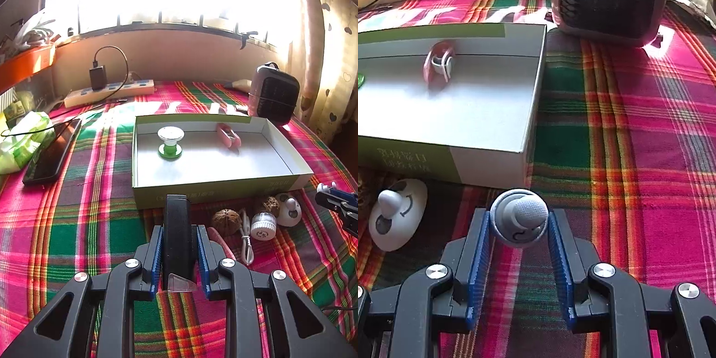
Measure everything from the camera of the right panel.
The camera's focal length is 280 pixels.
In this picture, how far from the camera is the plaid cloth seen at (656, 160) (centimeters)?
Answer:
17.7 centimeters
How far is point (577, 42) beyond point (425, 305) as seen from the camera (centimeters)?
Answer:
19.6 centimeters
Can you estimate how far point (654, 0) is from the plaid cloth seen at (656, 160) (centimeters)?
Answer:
15.3 centimeters
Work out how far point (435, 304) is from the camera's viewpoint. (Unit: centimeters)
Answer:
7.1 centimeters
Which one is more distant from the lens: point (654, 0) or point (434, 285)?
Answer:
point (654, 0)
